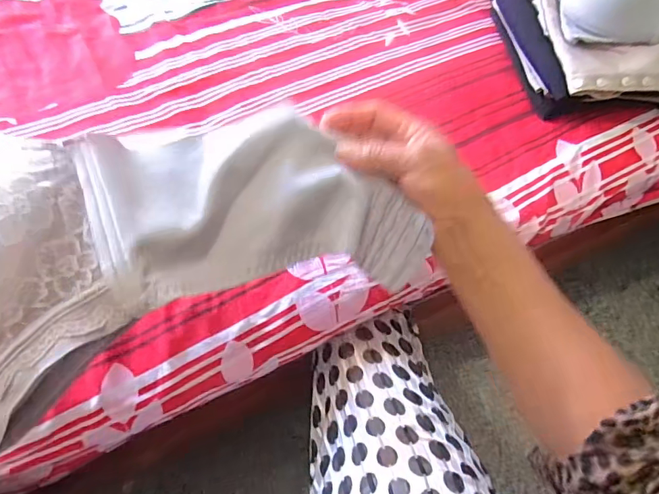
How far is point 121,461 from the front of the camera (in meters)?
0.80

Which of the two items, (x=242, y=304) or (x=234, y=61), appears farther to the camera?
(x=234, y=61)

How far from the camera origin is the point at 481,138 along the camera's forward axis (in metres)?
0.63

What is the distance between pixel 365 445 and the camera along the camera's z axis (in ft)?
1.50

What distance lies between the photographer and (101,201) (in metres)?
0.28

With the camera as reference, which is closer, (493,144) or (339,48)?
(493,144)

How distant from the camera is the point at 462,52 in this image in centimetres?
68.7

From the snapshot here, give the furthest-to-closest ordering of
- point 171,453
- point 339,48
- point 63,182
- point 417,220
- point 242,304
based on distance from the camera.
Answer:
point 171,453 → point 339,48 → point 242,304 → point 417,220 → point 63,182

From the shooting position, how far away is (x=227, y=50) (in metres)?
0.65

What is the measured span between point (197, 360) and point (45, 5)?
60.9 cm

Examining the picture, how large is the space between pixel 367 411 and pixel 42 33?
2.255 ft

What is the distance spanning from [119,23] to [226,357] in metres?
0.54

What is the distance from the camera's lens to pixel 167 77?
24.41 inches

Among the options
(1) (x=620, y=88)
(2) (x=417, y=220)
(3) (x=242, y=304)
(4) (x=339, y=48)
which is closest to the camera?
(2) (x=417, y=220)

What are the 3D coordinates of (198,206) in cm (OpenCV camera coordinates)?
(-8.8, -2.7, 30.4)

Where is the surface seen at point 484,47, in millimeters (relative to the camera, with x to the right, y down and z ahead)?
(230, -297, 691)

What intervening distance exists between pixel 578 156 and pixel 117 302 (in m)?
0.58

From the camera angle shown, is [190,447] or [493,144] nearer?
[493,144]

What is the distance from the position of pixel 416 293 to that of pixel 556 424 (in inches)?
9.21

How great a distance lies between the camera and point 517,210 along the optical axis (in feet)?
1.88

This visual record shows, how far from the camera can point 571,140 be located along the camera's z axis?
626 millimetres

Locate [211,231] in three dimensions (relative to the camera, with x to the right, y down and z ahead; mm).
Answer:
(-80, -10, 306)

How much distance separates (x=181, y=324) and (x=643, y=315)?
1001 mm
